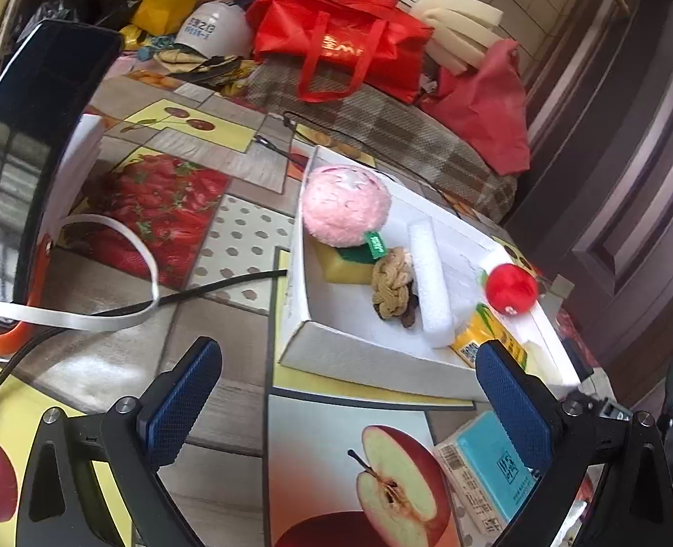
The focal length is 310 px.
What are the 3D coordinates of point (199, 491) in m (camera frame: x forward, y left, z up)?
(0.093, 0.057, -0.089)

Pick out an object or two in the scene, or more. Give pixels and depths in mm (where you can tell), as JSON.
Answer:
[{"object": "white foam tray", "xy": [352, 346], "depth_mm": 146}, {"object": "red plush ball", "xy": [510, 288], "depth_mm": 309}, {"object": "yellow-green sponge", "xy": [347, 268], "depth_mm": 216}, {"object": "tan knotted rope toy", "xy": [393, 288]}, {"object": "white foam stick", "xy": [431, 282], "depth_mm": 201}, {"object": "teal tissue pack", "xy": [489, 466], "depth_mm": 131}]

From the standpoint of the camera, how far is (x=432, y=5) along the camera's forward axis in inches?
19.88

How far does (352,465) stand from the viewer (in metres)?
0.134

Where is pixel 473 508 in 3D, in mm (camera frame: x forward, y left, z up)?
(130, -80, -143)

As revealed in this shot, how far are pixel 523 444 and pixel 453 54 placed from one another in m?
0.850

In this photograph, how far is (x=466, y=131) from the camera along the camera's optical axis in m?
0.637

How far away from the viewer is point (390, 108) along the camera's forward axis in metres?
0.603

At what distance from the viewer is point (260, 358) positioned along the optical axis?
15.7cm

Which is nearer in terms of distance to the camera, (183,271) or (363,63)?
(183,271)

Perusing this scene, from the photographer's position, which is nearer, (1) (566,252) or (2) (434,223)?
(2) (434,223)

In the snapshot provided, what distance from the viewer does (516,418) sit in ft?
0.235

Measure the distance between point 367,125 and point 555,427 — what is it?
680 millimetres

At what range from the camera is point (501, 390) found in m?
0.083

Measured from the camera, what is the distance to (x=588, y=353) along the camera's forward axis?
39.4 cm

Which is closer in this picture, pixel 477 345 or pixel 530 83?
pixel 477 345

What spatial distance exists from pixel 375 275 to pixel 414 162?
0.563 m

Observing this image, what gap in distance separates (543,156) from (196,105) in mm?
877
